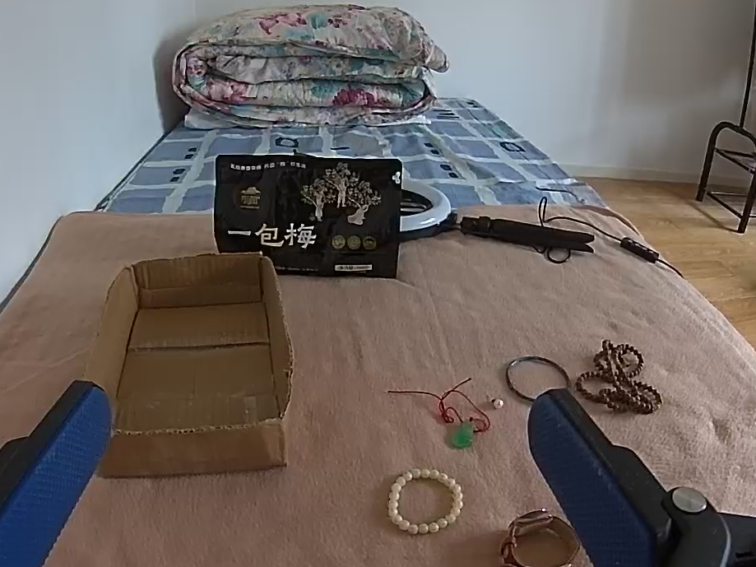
Input: Where is the black snack bag at (322, 217) vertically in the frame compared to the cardboard box at (190, 355), up or down?
Options: down | up
Output: up
Input: Right or left: which way would the cardboard box at (190, 355) need to move to be horizontally centred in the frame?
Options: right | left
Output: right
Input: Going by the photo, to move the cardboard box at (190, 355) to where the black snack bag at (322, 217) is, would you go right or left?
Options: left | right
Output: right
Input: Robot gripper fingers open to 80 mm: is the black snack bag at (322, 217) too wide to fit between them?
Options: Yes | No
Output: Yes
